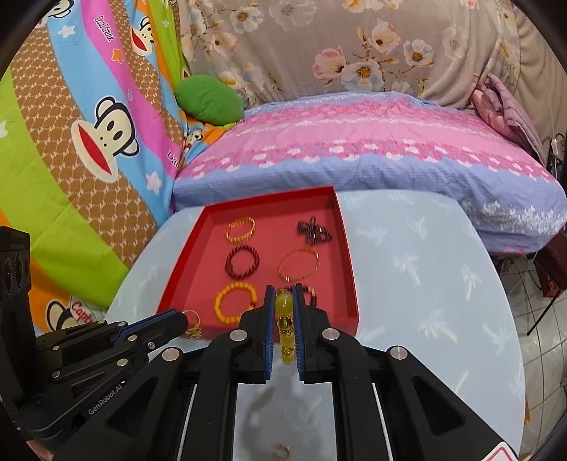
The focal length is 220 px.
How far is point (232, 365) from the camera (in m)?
0.064
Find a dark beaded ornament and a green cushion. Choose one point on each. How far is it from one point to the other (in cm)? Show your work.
Dark beaded ornament: at (248, 248), depth ≈ 35.0 cm
Green cushion: at (203, 96), depth ≈ 74.7 cm
Offset across the image ≈ 68.1 cm
Depth offset = 74.7 - 35.0 = 39.7 cm
Distance = √(offset across the image² + depth offset²) = √(68.1² + 39.7²) = 78.8 cm
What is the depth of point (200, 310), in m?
0.284
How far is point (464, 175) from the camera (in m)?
0.343
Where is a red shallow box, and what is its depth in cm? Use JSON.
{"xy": [197, 277], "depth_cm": 33.1}
